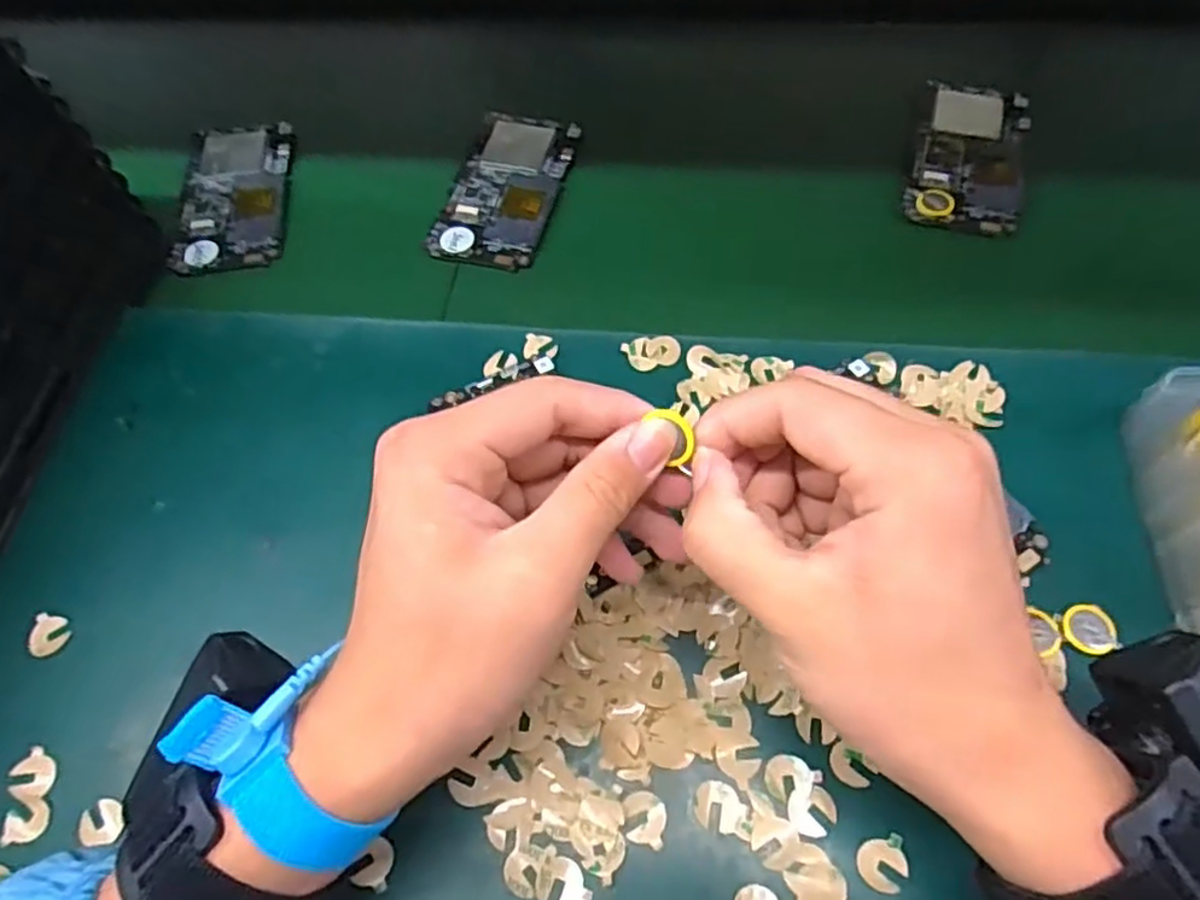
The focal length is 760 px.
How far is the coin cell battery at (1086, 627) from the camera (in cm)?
30.7
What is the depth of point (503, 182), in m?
0.463
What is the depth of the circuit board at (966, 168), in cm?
46.4
